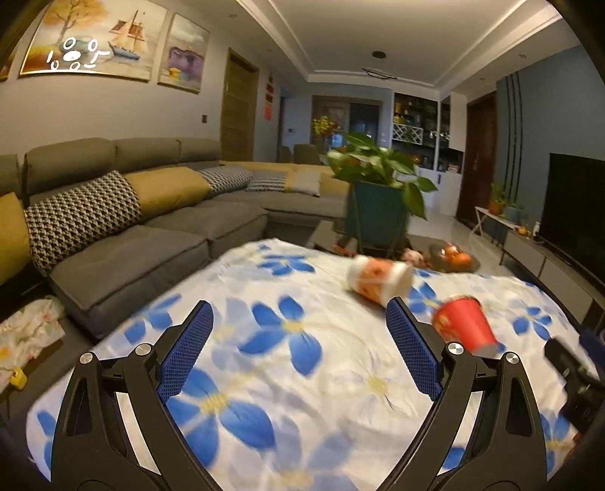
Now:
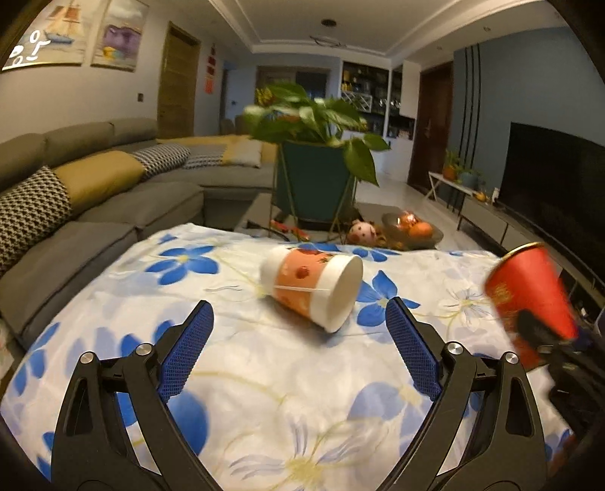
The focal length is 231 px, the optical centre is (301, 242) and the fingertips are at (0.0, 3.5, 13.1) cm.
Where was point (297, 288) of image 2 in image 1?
[374, 281]
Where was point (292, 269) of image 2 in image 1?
[371, 269]
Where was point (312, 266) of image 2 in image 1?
[385, 268]
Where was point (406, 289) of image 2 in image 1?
[442, 296]
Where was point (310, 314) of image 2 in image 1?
[381, 298]
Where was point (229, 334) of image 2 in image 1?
[329, 306]
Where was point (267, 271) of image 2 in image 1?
[354, 271]
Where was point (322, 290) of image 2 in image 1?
[390, 283]
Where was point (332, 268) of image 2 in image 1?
[397, 270]
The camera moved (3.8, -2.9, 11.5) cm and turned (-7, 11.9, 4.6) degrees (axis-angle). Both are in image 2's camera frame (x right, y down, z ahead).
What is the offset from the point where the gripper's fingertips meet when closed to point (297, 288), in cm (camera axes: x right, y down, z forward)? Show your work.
In image 1: (374, 281)
Lens distortion: small
Without the rotation = (374, 281) rotated by (7, -11.9, -4.6) degrees = (325, 248)
Disparity in y = 248 - 288 = -40 px
Pixels from centre = 248 - 242 = 6 px
Depth = (focal length · move down - pixels from centre · move ahead) / disparity = (231 · (-2.9) - 6 · 11.5) / (-40) = (-669.9 - 69) / (-40) = -738.9 / (-40) = 18.5 cm
Right of the camera = (x - centre x) · depth / focal length = (297 - 301) · 18.5 / 231 = -0.3 cm
Down from the camera = (y - centre y) · depth / focal length = (288 - 242) · 18.5 / 231 = 3.7 cm
From the fingertips = (right, down, depth) - fingertips = (-0.3, 3.7, 18.5) - (0.0, 3.5, 13.1) = (-0.3, 0.2, 5.4) cm
Between the fingers? no
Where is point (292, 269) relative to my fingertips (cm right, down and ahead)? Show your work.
In image 1: (371, 269)
Lens distortion: small
Without the rotation = (371, 269) rotated by (7, -11.9, -4.6) degrees = (322, 237)
Disparity in y = 237 - 269 = -32 px
Pixels from centre = 237 - 242 = -5 px
Depth = (focal length · move down - pixels from centre · move ahead) / disparity = (231 · (-2.9) - (-5) · 11.5) / (-32) = (-669.9 - (-57.5)) / (-32) = -612.4 / (-32) = 19.1 cm
Right of the camera = (x - centre x) · depth / focal length = (292 - 301) · 19.1 / 231 = -0.7 cm
Down from the camera = (y - centre y) · depth / focal length = (269 - 242) · 19.1 / 231 = 2.2 cm
From the fingertips = (right, down, depth) - fingertips = (-0.7, 2.2, 19.1) - (0.0, 3.5, 13.1) = (-0.7, -1.3, 6.0) cm
Between the fingers? no
